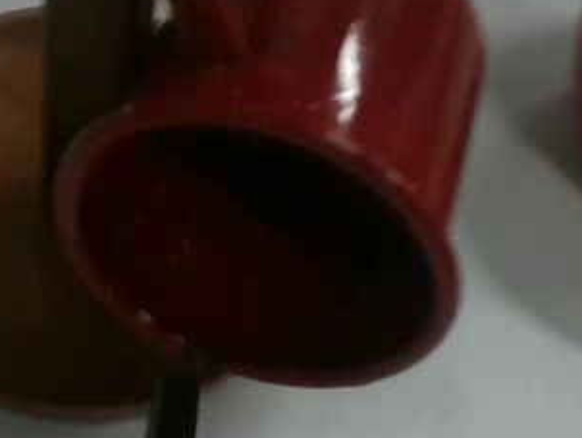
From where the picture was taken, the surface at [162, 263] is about 322 millimeters away.
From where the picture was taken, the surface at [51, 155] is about 340 millimeters away.
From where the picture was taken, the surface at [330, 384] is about 309 millimeters away.
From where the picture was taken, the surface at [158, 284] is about 319 millimeters away.
